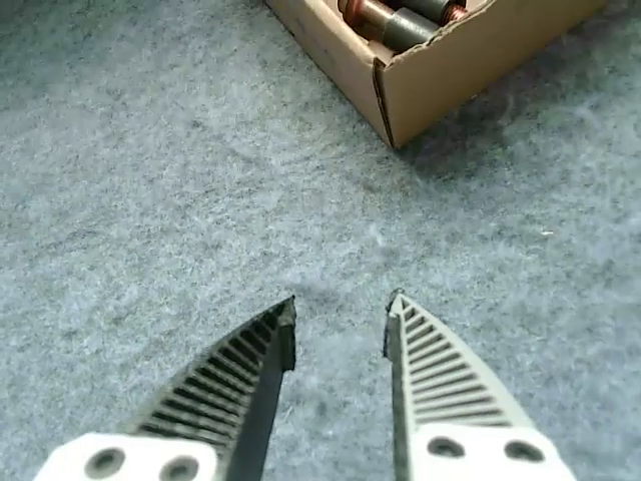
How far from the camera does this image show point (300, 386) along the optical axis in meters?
0.164

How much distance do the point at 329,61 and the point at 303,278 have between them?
9.0cm

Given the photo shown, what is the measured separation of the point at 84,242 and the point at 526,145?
0.657 ft

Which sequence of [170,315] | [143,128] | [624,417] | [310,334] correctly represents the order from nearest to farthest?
1. [624,417]
2. [310,334]
3. [170,315]
4. [143,128]

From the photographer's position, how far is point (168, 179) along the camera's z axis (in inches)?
8.54

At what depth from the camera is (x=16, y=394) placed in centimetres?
19.8

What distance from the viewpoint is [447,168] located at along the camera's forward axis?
17.8 centimetres

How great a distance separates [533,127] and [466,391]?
0.403 ft

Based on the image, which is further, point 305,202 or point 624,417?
point 305,202

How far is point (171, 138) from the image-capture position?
226 millimetres

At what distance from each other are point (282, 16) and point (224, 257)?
0.120m

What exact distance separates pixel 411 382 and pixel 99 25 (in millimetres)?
289

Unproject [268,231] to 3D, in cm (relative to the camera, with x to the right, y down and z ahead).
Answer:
(-2.2, -0.4, 19.1)

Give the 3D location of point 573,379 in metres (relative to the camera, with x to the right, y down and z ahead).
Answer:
(0.079, 0.043, 0.141)

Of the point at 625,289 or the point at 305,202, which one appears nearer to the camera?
the point at 625,289

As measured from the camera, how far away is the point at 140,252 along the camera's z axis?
0.206m

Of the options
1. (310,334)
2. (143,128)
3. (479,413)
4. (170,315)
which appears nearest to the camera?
(479,413)

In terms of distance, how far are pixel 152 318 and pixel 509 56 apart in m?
0.177

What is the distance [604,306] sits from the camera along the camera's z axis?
14.6cm

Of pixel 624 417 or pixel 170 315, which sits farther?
pixel 170 315

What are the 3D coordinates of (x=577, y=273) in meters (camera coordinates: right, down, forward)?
(0.086, 0.011, 0.152)

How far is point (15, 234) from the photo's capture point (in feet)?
0.764

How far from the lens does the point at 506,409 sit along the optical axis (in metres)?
0.085
